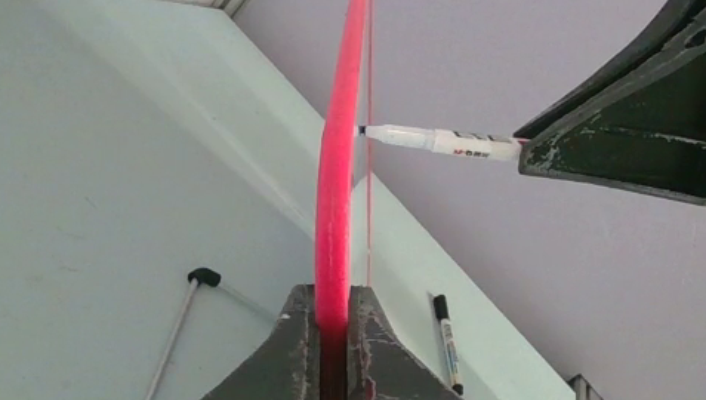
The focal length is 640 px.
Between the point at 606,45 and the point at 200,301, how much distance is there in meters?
0.598

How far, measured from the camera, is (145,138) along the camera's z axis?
1.772 feet

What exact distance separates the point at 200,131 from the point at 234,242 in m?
0.143

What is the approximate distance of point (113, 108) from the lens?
537 mm

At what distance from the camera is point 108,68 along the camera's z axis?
0.578m

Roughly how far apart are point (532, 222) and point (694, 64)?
0.624 meters

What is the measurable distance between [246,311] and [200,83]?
0.311 m

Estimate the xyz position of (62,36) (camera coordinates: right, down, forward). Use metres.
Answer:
(-0.256, -0.144, 0.562)

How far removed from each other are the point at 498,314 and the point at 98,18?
59.2 centimetres

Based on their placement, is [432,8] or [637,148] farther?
[432,8]

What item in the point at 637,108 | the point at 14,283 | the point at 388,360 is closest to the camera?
the point at 388,360

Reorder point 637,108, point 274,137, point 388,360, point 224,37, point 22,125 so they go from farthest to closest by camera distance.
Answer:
point 224,37
point 274,137
point 22,125
point 637,108
point 388,360

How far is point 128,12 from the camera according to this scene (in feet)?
2.244

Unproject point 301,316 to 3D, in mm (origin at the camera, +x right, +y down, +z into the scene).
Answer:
(-10, 22, 118)

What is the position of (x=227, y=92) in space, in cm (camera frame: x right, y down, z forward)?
(-14.2, -12.1, 72.2)

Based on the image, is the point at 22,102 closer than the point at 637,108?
No

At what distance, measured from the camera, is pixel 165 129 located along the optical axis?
0.573 m

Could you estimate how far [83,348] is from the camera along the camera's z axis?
350 mm

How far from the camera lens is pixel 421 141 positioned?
27.3cm

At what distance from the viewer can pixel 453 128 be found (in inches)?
34.03

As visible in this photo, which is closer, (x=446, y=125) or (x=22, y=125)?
(x=22, y=125)

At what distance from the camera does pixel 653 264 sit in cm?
81.9

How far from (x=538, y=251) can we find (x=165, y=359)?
60.2 centimetres
